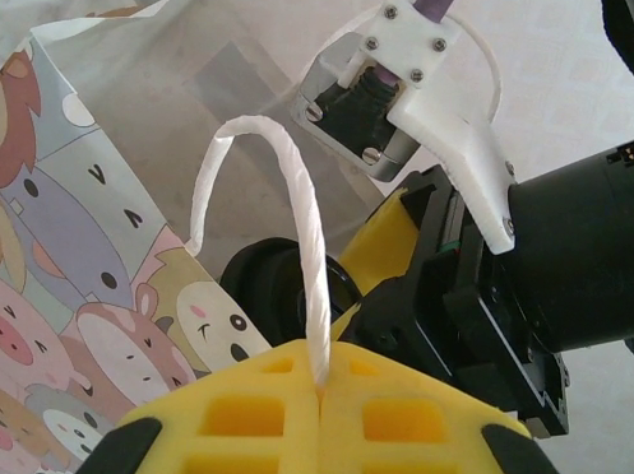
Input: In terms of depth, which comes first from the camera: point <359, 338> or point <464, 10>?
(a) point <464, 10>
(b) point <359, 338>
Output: (b)
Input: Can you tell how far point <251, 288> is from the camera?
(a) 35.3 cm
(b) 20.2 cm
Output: (b)
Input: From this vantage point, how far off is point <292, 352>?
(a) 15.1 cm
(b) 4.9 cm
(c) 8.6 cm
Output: (c)
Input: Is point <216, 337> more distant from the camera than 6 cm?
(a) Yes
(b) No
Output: (a)
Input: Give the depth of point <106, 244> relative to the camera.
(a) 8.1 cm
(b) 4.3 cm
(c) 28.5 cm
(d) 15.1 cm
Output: (d)
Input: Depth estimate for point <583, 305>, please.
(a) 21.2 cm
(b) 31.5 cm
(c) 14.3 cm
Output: (c)
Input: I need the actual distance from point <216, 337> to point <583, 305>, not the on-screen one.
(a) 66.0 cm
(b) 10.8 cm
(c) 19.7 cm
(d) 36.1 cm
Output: (b)
